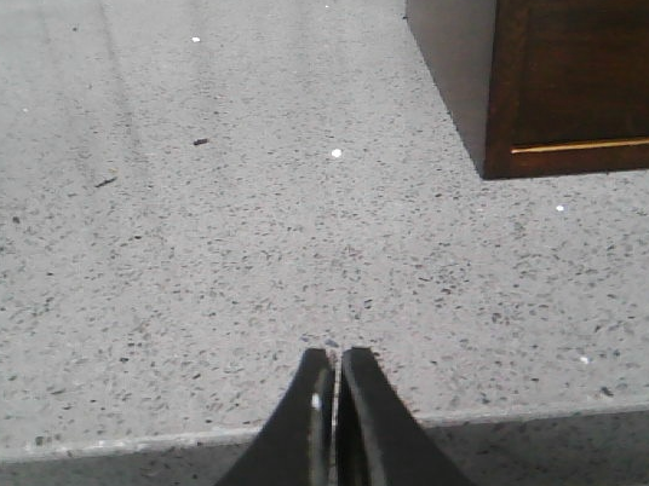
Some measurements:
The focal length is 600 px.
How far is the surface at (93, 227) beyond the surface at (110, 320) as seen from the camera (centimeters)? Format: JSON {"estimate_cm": 4.8}
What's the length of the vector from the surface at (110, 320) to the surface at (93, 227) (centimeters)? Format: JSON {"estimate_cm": 6.4}
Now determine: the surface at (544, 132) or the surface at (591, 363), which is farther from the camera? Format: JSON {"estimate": "surface at (544, 132)"}
